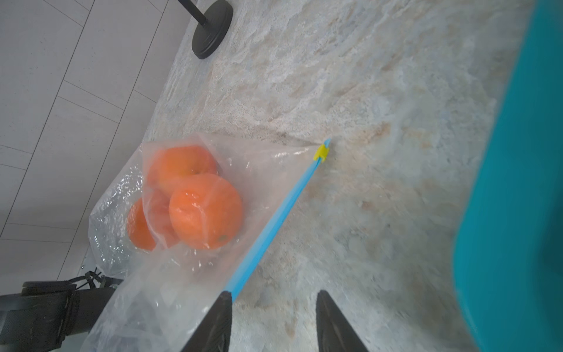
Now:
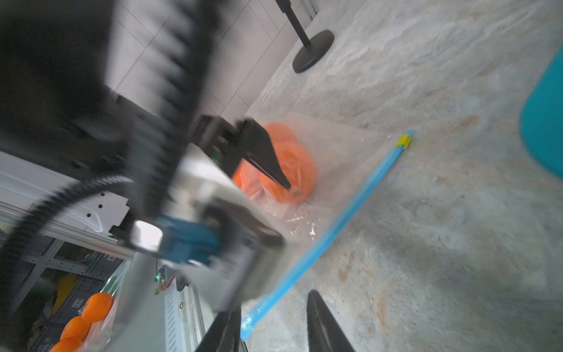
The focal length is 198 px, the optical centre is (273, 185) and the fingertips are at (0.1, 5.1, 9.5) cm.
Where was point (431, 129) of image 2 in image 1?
[348, 140]
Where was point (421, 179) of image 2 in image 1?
[347, 204]
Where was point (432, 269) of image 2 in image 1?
[372, 316]
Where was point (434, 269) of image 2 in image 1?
[374, 316]
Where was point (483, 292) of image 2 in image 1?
[420, 339]
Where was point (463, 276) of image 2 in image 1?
[400, 322]
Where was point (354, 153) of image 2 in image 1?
[278, 172]
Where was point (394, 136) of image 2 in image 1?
[313, 148]
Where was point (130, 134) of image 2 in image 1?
out of view
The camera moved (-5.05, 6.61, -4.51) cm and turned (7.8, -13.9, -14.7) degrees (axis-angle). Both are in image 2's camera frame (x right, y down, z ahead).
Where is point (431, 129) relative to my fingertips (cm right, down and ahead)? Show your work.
Same point in image 1: (348, 140)
Lens distortion: small
Without the rotation = (348, 140) rotated by (-7.8, 13.9, 14.7) degrees = (415, 193)
Shift in y = 193 - 129 = 64 px
Pixels from centre = 193 - 185 = 8 px
Depth = (focal length * move down - pixels from centre * move ahead) / shift = (198 * 6.61 - 8 * (-4.51)) / 64 = (1308.78 - (-36.08)) / 64 = 1344.86 / 64 = 21.0 cm
Right of the camera ≈ 16.9 cm
Down from the camera ≈ -5.6 cm
Offset = (right, down, depth) - fingertips = (16.9, -5.6, 21.0) - (0.1, 5.1, 9.5) = (16.8, -10.7, 11.5) cm
Would the fingertips close on that exact spot? no
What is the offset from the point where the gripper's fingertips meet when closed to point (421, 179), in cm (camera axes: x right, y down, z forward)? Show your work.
Same point in image 1: (347, 204)
Lens distortion: small
Without the rotation = (347, 204) rotated by (-7.8, 13.9, 14.7) degrees = (399, 264)
Shift in y = 264 - 179 = 85 px
Pixels from centre = 264 - 185 = 79 px
Depth = (focal length * move down - pixels from centre * move ahead) / shift = (198 * 6.61 - 79 * (-4.51)) / 85 = (1308.78 - (-356.29)) / 85 = 1665.07 / 85 = 19.6 cm
Right of the camera = (x - centre x) * depth / focal length = (421 - 273) * 19.6 / 198 = 14.7 cm
Down from the camera = (y - centre y) * depth / focal length = (179 - 185) * 19.6 / 198 = -0.6 cm
Offset = (right, down, depth) - fingertips = (14.7, -0.6, 19.6) - (0.1, 5.1, 9.5) = (14.6, -5.7, 10.1) cm
Would the fingertips close on that exact spot? no
